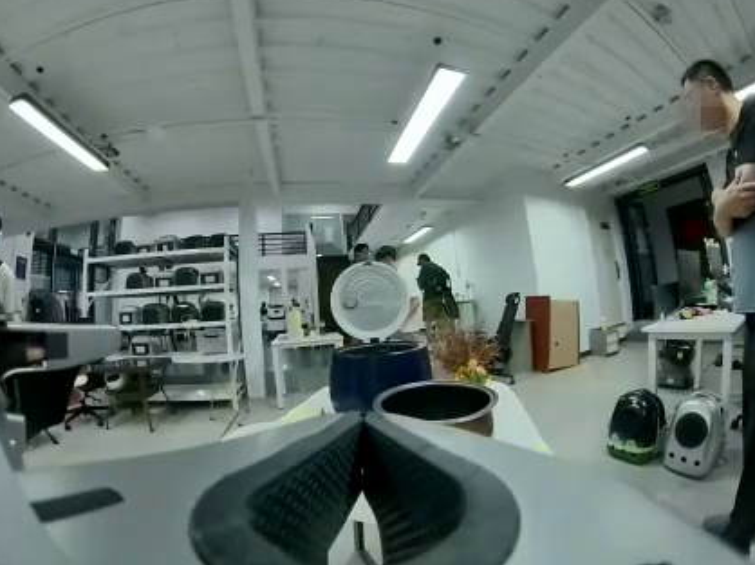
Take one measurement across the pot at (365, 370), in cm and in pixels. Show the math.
Physical size: about 25.6 cm
Edges: (330, 383), (430, 366)
Size in the image = sqrt((430 - 330)^2 + (383 - 366)^2) = 101 px
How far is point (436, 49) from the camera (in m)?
1.600
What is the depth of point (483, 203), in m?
4.173
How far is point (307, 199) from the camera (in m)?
3.646
